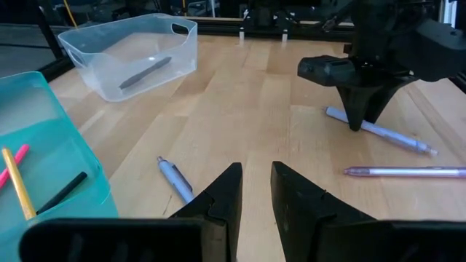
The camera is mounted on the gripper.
- Vertical end effector aim correction toward the yellow stick seen at column 25, row 200 (wrist cam): Down.
- the yellow stick seen at column 25, row 200 side relative to gripper (left/right): Left.
- fingertips to the yellow stick seen at column 25, row 200 along approach axis: 8 cm.
